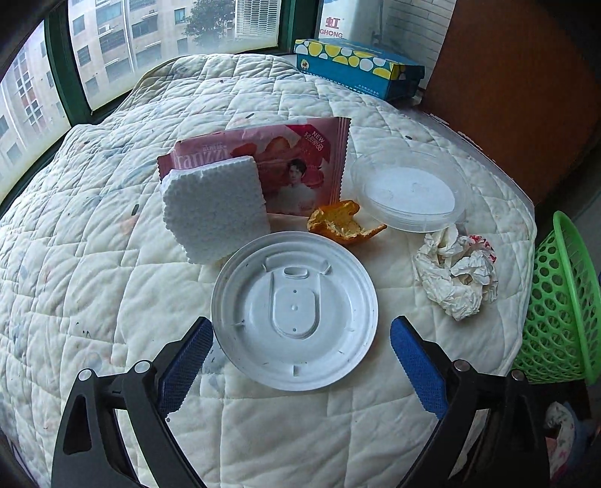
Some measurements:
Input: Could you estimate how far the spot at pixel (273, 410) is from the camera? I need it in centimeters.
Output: roughly 11.2 centimeters
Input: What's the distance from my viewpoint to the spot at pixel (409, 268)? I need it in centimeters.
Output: roughly 16.3 centimeters
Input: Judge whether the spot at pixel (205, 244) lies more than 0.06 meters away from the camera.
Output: yes
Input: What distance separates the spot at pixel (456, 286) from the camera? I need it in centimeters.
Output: roughly 12.5 centimeters
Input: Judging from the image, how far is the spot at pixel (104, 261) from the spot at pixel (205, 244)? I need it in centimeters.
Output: roughly 10.8 centimeters
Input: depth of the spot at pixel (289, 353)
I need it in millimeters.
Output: roughly 129 millimeters
